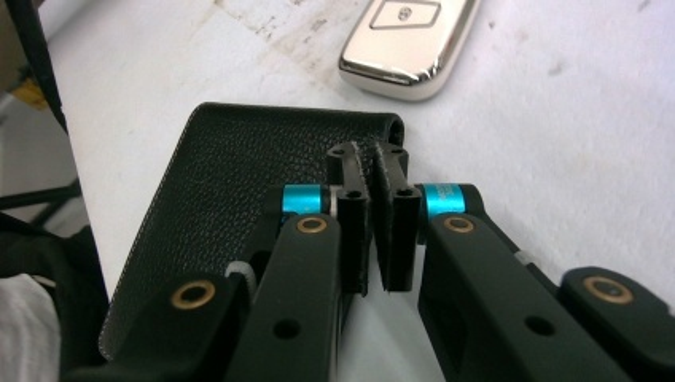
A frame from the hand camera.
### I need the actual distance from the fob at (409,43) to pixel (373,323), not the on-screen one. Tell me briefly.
About 0.093 metres, straight-line.

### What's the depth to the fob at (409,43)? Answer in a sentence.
It's roughly 0.119 metres from the lens.

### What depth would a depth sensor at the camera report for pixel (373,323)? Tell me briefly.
0.106 metres, roughly.

